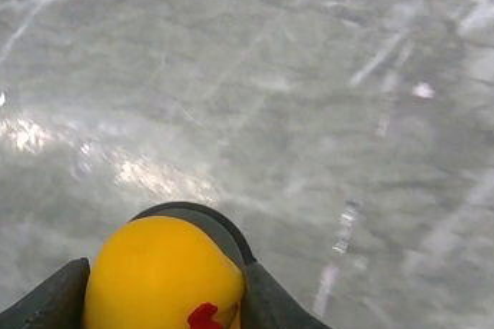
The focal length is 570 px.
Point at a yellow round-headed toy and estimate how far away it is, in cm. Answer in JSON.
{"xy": [163, 292], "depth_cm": 12.0}
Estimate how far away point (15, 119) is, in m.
0.195
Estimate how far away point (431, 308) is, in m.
0.175
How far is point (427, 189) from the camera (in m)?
0.180
